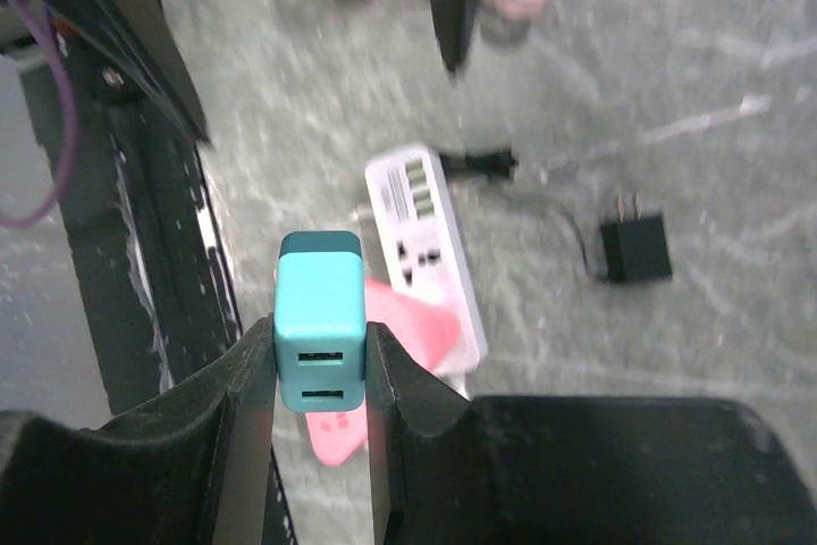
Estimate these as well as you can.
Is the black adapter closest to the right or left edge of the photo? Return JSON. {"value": "right"}
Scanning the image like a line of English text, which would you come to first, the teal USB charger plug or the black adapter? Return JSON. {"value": "the teal USB charger plug"}
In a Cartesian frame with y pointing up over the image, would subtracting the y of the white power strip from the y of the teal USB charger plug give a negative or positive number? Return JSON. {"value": "negative"}
